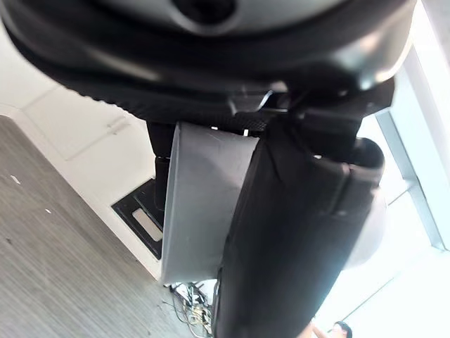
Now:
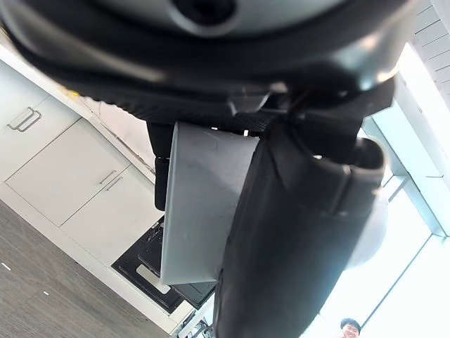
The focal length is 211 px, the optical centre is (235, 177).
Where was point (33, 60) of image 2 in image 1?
on the gripper
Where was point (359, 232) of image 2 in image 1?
on the gripper
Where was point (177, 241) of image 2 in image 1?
moved
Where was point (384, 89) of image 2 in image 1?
on the gripper
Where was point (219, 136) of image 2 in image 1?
moved
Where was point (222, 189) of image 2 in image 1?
moved
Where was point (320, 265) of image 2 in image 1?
on the gripper
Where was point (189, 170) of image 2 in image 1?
moved
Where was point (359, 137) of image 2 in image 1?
on the gripper
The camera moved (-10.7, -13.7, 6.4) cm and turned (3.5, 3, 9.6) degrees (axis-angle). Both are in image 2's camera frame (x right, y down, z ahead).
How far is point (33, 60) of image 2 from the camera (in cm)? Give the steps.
Same point in image 1: it moves with the camera, so can't triangulate
Depth ~ 4.5 cm
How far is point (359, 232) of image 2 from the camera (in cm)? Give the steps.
Same point in image 1: it moves with the camera, so can't triangulate
Depth ~ 5.5 cm
